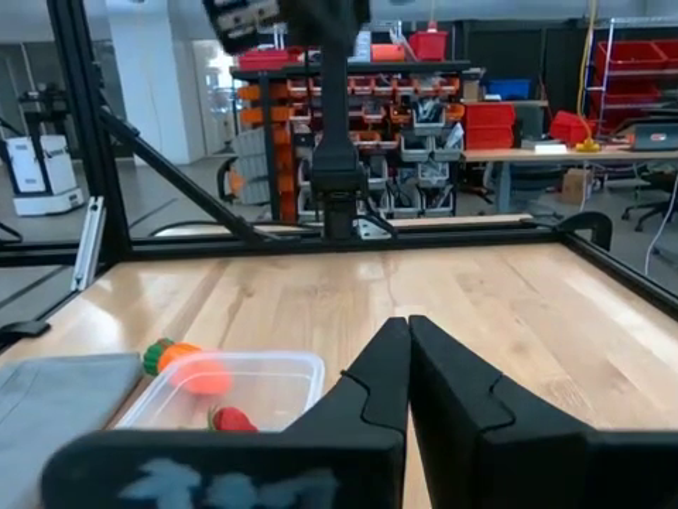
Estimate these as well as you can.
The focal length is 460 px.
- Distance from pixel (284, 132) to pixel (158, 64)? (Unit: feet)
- 9.9 feet
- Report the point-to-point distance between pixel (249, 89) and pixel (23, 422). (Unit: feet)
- 7.2 feet
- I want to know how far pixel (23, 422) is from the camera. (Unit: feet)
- 1.2 feet
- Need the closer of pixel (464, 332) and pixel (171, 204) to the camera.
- pixel (464, 332)
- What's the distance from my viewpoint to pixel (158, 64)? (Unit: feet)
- 15.0 feet
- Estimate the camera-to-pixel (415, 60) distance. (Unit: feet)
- 6.3 feet
